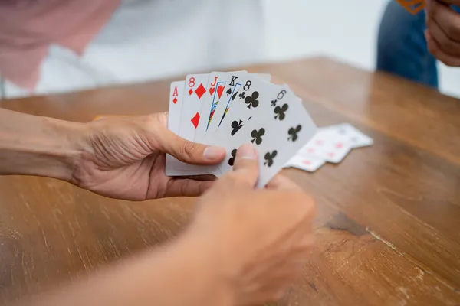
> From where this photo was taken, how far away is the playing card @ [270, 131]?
Approx. 59.8 cm.
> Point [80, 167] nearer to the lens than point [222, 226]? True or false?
False.
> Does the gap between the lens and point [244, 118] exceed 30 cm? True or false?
True.
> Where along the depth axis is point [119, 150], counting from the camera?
Approx. 65.0 cm.
